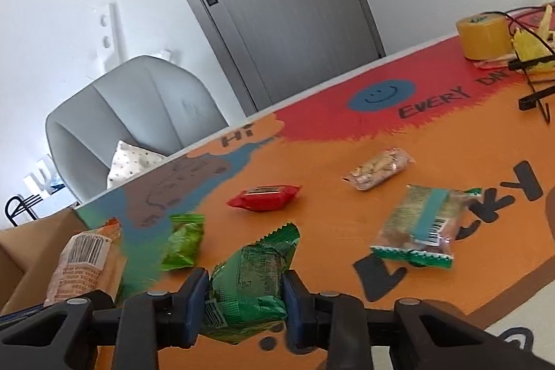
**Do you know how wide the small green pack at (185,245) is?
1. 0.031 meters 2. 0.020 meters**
1

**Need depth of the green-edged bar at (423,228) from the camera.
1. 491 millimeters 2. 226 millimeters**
2

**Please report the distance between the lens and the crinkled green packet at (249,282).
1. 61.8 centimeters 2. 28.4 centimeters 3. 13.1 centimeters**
3

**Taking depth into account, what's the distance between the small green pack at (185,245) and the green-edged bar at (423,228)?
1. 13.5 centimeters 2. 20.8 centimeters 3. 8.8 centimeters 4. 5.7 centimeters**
2

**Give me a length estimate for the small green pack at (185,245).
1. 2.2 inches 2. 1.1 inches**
1

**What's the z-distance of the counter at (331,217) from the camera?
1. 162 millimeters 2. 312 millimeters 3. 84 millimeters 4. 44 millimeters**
2

